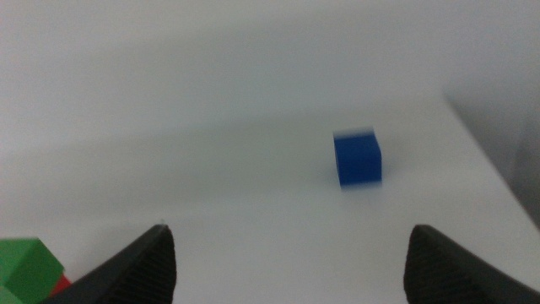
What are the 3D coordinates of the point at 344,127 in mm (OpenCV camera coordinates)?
(119, -38, 563)

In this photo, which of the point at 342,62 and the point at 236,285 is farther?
the point at 342,62

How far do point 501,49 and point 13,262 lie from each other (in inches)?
25.82

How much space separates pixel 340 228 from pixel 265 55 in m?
0.29

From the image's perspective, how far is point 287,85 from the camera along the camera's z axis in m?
0.60

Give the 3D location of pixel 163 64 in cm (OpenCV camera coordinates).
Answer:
(-15.6, -13.7, 58.8)

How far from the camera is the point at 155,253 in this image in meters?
0.10

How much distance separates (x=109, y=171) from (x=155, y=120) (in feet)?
0.39

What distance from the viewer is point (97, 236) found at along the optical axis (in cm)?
47.2

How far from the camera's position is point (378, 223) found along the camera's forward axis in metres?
0.41

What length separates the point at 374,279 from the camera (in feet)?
1.17

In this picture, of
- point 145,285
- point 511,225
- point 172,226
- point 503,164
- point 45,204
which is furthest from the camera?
point 503,164

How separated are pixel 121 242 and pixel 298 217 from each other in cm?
21.2

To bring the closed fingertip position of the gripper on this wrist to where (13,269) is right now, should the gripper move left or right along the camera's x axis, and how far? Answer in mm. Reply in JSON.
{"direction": "left", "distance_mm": 216}

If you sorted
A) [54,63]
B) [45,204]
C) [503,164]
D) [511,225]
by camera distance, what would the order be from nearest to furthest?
[511,225]
[45,204]
[54,63]
[503,164]

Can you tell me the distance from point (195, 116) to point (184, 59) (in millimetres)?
100

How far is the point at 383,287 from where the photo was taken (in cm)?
34.9

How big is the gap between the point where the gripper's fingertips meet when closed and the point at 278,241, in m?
0.30

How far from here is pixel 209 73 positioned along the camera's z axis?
59.5cm

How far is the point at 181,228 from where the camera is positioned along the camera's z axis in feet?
1.50

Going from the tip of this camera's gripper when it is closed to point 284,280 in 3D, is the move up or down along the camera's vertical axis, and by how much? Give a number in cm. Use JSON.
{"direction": "down", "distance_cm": 9.2}

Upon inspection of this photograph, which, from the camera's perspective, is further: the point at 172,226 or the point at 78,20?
the point at 78,20

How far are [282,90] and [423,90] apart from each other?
22.3 centimetres

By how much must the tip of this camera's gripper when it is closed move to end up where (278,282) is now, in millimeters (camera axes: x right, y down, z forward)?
(6, 94, 255)

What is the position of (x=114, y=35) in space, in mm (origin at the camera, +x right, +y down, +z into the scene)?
(-221, -174, 564)

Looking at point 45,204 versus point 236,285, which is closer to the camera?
point 236,285

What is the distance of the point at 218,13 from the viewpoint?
0.54m
